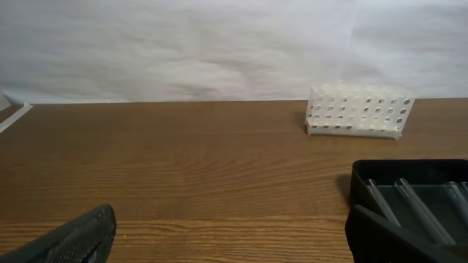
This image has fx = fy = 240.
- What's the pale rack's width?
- Around 9.8 centimeters
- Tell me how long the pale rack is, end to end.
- Around 19.0 centimeters
